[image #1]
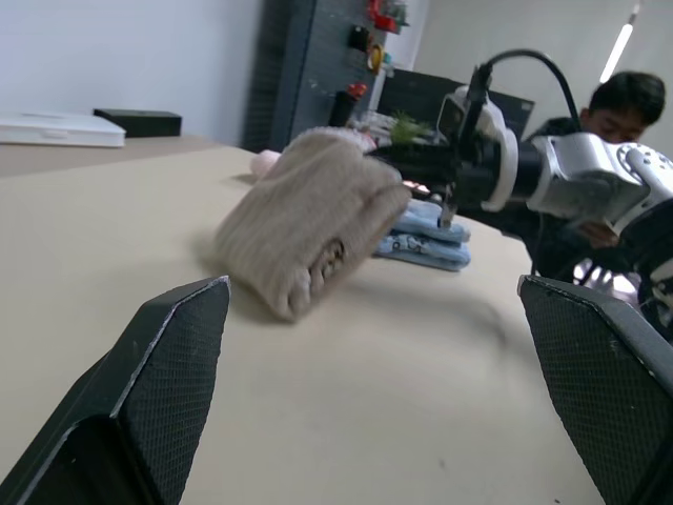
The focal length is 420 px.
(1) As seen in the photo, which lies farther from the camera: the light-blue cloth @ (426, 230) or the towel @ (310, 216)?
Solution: light-blue cloth
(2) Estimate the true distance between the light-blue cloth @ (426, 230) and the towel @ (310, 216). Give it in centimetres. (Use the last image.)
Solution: 21.1
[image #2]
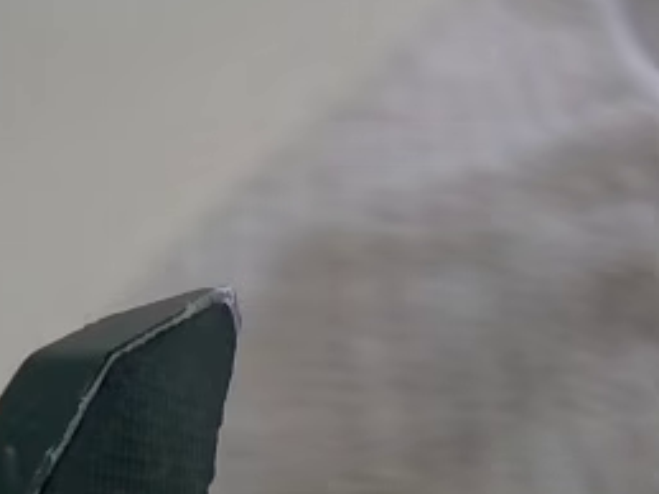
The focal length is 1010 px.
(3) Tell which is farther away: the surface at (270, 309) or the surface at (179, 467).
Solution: surface at (270, 309)
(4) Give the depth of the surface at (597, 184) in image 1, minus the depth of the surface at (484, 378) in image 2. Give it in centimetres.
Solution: 10.5
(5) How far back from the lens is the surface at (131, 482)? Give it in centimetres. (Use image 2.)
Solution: 7.8
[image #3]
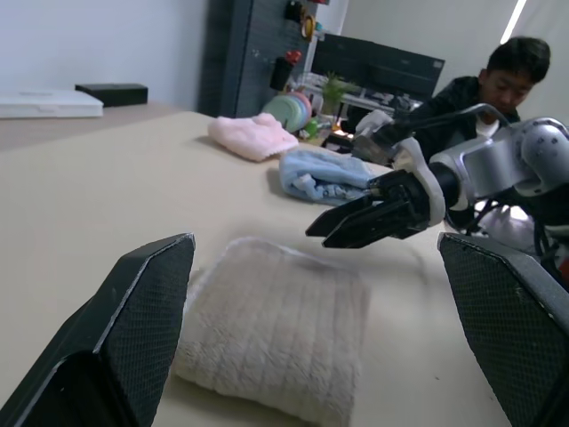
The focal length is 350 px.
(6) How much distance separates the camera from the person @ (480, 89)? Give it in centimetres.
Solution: 115.5
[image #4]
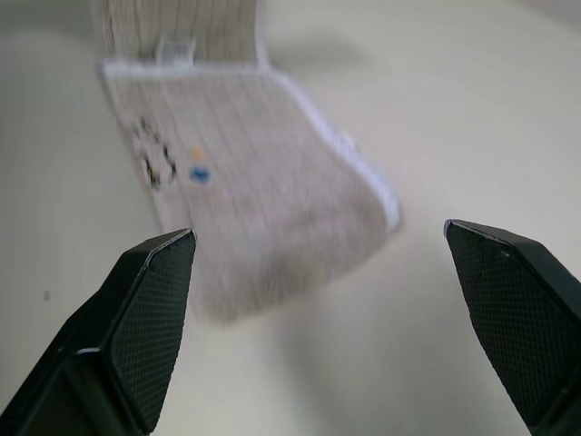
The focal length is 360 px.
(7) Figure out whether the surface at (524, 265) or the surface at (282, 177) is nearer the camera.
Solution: surface at (524, 265)
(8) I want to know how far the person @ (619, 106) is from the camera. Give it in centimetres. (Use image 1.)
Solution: 102.4
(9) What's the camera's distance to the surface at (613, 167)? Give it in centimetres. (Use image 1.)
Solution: 30.9
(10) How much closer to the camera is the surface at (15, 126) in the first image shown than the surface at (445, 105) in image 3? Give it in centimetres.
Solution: 70.1
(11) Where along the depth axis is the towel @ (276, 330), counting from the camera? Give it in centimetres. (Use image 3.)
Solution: 20.6
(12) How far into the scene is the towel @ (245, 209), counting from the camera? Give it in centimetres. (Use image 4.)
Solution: 21.1
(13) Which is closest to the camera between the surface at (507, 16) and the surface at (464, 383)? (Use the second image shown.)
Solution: surface at (464, 383)
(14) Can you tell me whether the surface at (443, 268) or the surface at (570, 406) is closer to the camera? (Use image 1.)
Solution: surface at (570, 406)
